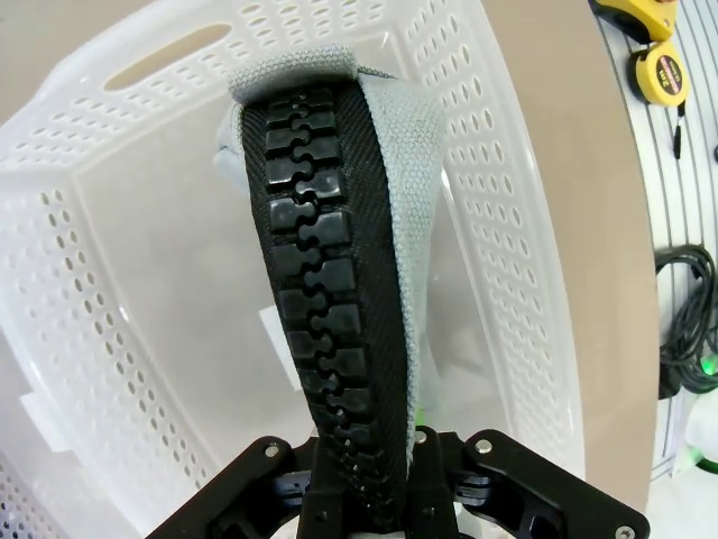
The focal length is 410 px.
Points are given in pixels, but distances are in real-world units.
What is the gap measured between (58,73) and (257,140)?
0.106 meters

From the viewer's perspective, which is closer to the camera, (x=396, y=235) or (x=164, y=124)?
(x=396, y=235)

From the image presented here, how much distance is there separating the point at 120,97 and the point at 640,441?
40.5 centimetres

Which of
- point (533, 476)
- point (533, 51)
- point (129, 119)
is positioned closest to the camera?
point (533, 476)

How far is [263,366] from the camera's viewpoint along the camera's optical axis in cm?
21.3

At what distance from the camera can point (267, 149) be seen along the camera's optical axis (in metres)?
0.064

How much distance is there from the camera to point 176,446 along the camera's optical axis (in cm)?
20.5

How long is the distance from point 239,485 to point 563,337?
119mm

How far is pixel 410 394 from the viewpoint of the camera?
7.7 cm

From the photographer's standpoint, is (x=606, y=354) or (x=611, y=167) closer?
(x=611, y=167)

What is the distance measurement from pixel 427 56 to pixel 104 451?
231 millimetres

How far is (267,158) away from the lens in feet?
0.211

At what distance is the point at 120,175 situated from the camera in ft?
0.591

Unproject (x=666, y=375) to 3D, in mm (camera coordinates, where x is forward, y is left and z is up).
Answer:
(372, -360, -117)

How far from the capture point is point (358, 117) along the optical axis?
6.6cm

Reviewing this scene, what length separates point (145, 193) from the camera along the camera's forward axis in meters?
0.184

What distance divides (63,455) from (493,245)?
32.1 cm

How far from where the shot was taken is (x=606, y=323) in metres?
0.224

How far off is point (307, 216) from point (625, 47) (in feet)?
1.387

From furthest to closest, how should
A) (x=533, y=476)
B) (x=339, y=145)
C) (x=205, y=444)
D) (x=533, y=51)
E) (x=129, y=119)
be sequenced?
(x=205, y=444), (x=533, y=51), (x=129, y=119), (x=533, y=476), (x=339, y=145)

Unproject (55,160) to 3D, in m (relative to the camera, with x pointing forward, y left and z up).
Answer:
(0.151, 0.147, 0.056)

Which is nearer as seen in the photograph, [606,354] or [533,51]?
[533,51]

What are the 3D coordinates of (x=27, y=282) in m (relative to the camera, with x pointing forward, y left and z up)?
(0.138, 0.149, -0.003)
